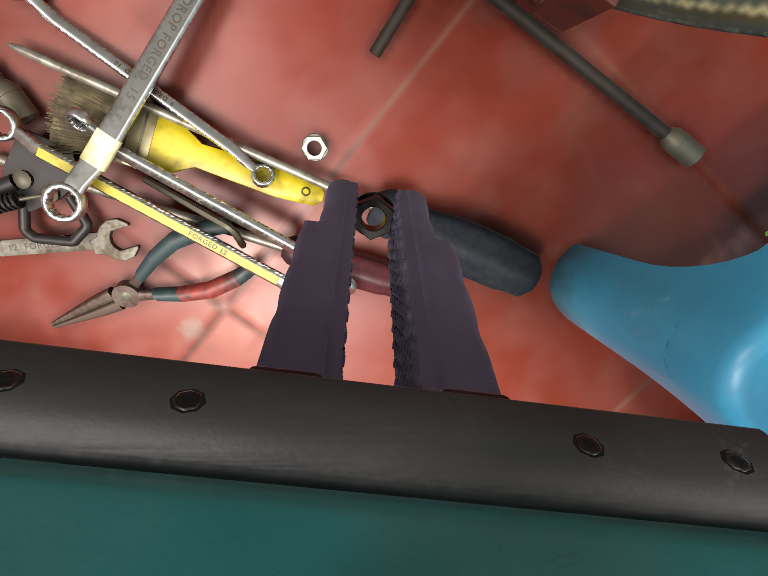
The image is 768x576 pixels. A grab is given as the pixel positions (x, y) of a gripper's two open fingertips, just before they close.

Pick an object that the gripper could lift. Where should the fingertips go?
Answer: [[295, 125], [335, 168]]

